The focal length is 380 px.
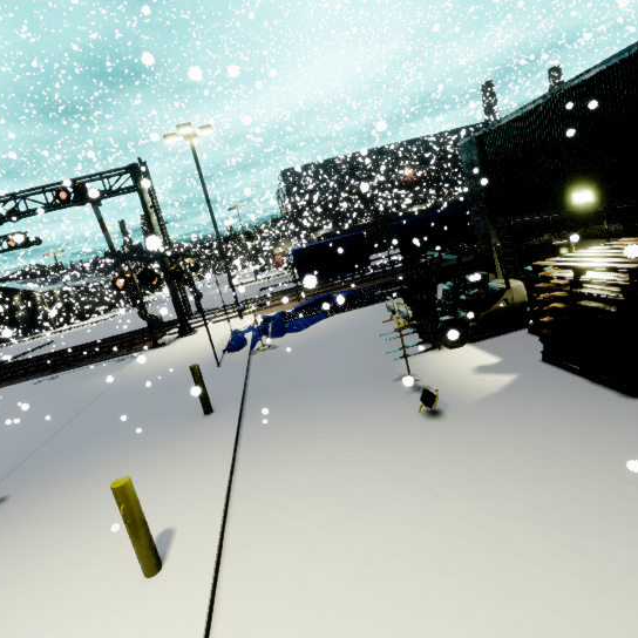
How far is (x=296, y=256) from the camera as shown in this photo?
19503mm

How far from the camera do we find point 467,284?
35.6ft

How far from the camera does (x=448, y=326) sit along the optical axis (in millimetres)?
9057

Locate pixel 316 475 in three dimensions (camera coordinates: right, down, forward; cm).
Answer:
(-5, 230, 559)

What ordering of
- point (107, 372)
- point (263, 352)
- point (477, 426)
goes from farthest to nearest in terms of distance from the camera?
point (107, 372), point (263, 352), point (477, 426)

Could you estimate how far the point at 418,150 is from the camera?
60931 millimetres

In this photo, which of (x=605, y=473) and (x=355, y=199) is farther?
(x=355, y=199)

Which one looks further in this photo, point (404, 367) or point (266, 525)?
point (404, 367)

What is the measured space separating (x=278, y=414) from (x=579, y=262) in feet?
20.2

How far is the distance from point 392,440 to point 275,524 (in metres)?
2.21

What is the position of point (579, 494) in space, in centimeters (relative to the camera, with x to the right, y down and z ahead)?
(280, 188, 418)

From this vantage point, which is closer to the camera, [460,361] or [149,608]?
[149,608]

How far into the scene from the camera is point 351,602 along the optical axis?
3576 millimetres

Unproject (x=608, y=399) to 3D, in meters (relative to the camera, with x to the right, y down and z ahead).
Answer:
(4.30, 1.19, 5.76)

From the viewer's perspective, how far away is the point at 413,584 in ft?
11.8

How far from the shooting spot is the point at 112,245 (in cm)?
1721

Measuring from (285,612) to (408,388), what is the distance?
4.78 meters

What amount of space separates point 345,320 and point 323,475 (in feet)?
31.5

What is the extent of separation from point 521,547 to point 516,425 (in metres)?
2.23

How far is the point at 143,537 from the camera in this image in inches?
163

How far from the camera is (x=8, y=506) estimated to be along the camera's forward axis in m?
6.54

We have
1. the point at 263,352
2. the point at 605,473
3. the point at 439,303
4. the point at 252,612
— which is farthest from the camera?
the point at 263,352

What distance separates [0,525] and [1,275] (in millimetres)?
63572
